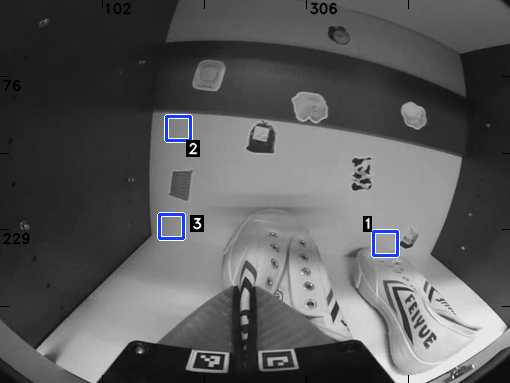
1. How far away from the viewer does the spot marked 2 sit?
That's 308 mm.
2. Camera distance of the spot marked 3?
It's about 354 mm away.
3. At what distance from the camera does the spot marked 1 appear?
It's about 366 mm away.
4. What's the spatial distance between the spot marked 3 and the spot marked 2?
That's roughly 175 mm.
